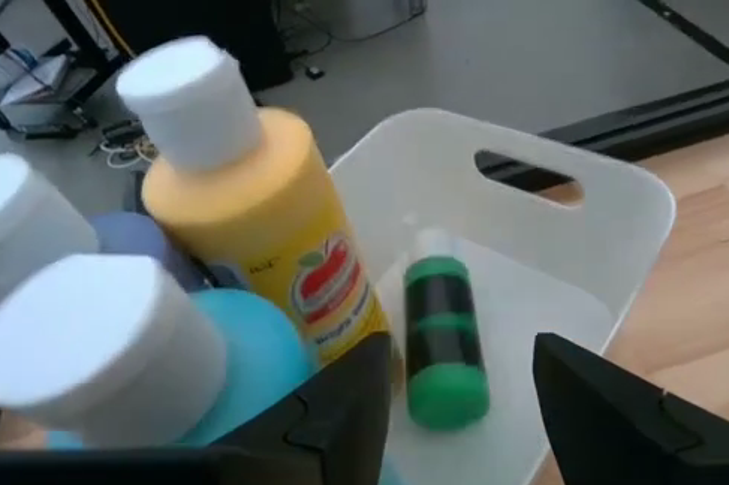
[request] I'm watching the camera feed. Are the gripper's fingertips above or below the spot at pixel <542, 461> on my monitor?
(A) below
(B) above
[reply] (B)
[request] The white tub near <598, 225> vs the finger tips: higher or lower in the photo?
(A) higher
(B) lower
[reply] (A)
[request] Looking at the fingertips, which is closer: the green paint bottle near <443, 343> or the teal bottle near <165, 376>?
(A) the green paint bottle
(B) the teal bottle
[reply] (B)
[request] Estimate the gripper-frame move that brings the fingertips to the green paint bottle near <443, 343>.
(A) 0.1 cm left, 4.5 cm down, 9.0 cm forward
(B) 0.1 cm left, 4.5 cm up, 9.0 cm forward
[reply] (A)
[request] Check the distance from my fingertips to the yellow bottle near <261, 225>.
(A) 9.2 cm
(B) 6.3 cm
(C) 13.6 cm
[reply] (B)
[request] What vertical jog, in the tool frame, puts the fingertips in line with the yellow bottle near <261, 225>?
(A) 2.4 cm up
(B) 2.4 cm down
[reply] (A)
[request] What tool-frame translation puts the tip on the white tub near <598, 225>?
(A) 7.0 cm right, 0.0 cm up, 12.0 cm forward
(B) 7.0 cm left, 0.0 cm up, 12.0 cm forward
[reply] (A)
